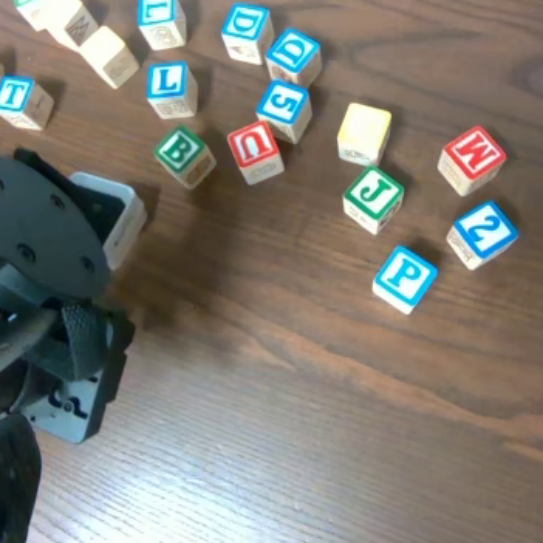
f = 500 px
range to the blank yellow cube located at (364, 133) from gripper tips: 11.2 inches.
